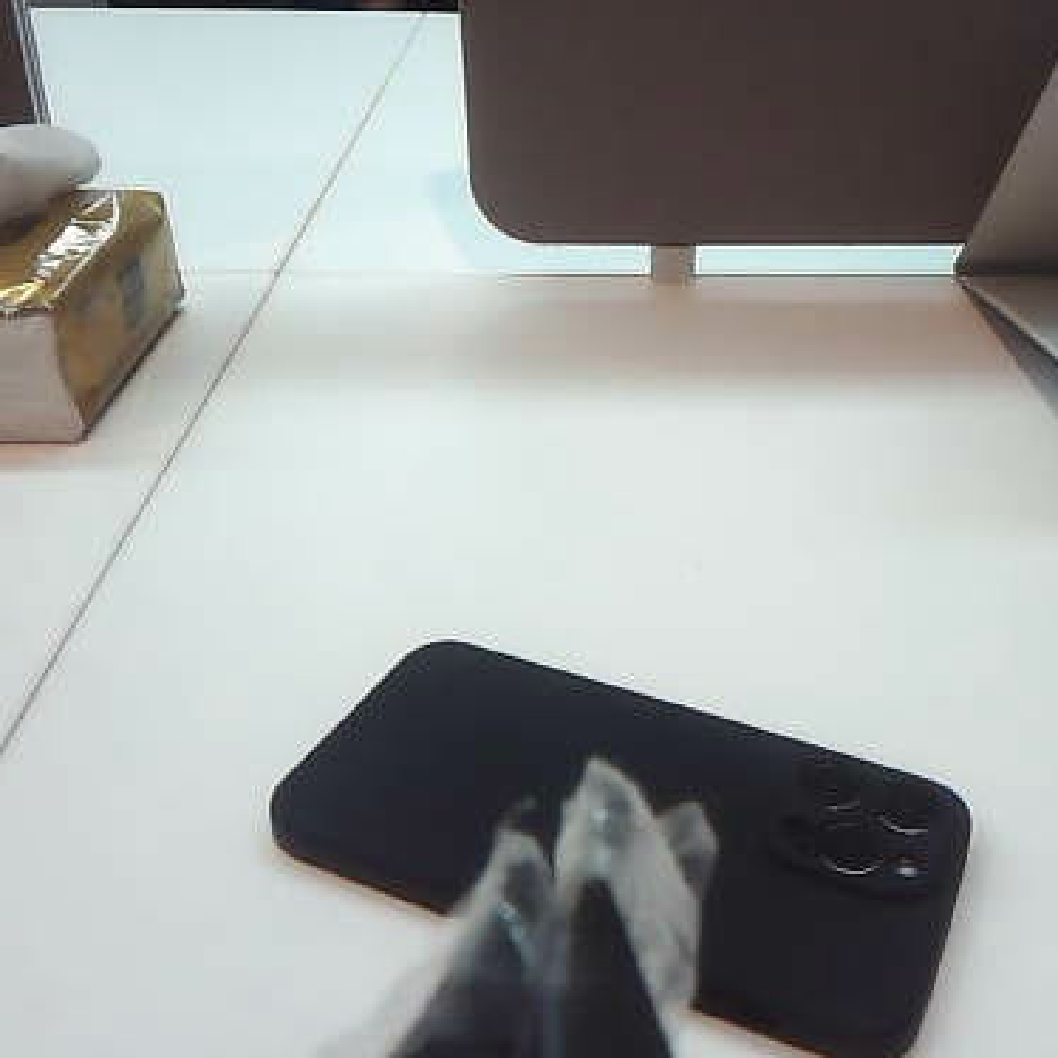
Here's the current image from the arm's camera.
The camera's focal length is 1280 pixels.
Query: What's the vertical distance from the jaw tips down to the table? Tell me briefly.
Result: The tips are 0.165m up.
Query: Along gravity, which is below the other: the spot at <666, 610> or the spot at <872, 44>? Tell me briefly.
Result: The spot at <666, 610> is lower.
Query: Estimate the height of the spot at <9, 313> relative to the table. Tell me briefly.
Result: It's 0.056m up.
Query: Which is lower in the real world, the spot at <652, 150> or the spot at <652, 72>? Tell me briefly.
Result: The spot at <652, 150> is lower.
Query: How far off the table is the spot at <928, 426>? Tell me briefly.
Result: Its height is 0.000m.
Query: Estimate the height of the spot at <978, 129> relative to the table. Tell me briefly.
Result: It's 0.084m up.
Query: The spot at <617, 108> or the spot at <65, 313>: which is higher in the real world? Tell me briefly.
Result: It's the spot at <617, 108>.
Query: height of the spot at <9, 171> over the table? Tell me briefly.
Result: It's 0.089m up.
